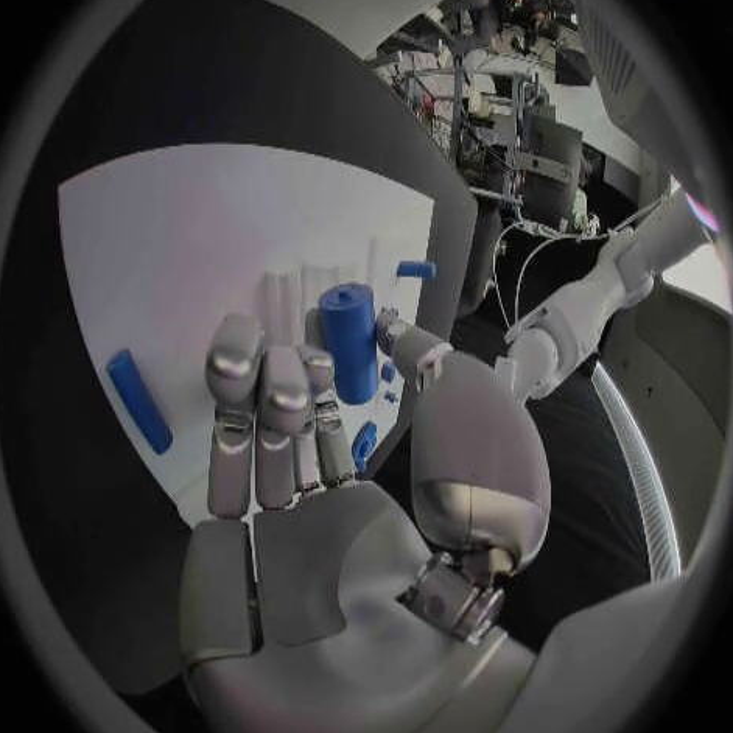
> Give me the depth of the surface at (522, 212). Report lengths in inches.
36.0 inches.
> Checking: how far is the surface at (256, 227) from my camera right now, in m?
0.105 meters.
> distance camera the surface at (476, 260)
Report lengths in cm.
126.4 centimeters.
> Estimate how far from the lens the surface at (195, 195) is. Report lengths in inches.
2.8 inches.
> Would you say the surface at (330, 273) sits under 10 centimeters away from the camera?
No.
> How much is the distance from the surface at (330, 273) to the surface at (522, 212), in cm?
138.3 centimeters.
